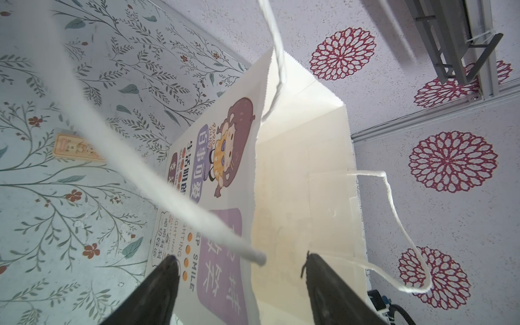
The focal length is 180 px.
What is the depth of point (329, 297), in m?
0.07
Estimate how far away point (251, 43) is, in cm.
51.5
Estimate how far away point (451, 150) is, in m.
0.65
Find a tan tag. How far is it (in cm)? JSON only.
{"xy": [72, 149], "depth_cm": 26.0}
